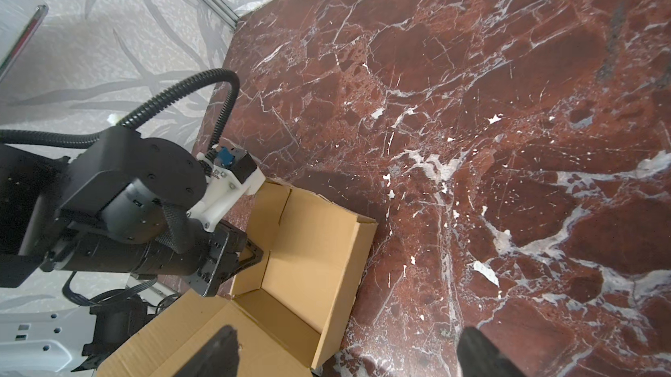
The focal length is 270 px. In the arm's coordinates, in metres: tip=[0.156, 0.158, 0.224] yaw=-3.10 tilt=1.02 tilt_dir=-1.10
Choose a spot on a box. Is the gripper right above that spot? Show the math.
Box: pixel (288, 309)
Going straight down, the gripper lands at: (469, 320)
Error right in the picture ≈ -0.233 m
Error up in the picture ≈ 0.012 m
Picture right, in the arm's axes = (cos(yaw), sin(yaw)) = (cos(-3.10), sin(-3.10)) = (-0.999, -0.042)
Picture up, in the arm's axes = (-sin(yaw), cos(yaw)) = (0.042, -0.999)
Move = error right × picture right + error up × picture up = -0.233 × (-0.999, -0.042) + 0.012 × (0.042, -0.999) = (0.233, -0.002) m
Target = tip + move = (0.156, 0.158) + (0.233, -0.002) = (0.389, 0.156) m
Length of the move = √(0.233² + (-0.002)²) = 0.233 m
Lined up (within 0.02 m)? 0.233 ≥ 0.02, so no
